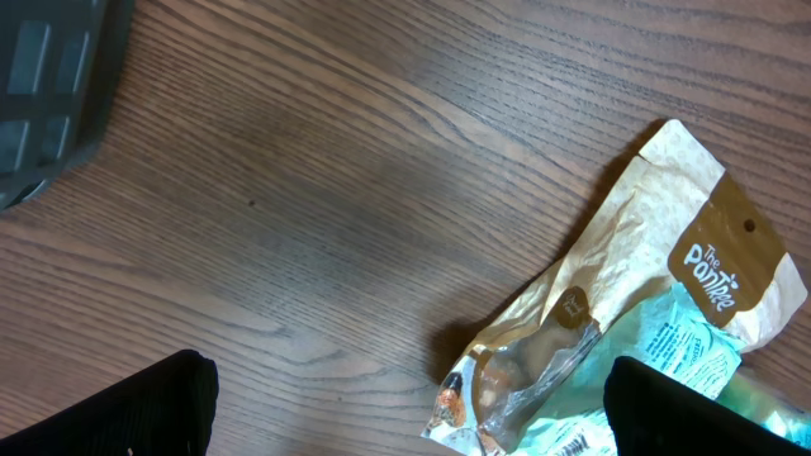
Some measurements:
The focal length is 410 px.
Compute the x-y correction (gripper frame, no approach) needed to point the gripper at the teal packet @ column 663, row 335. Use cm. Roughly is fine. right: 13 centimetres; down: 6 centimetres
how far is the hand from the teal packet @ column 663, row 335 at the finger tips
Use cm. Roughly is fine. 16 centimetres
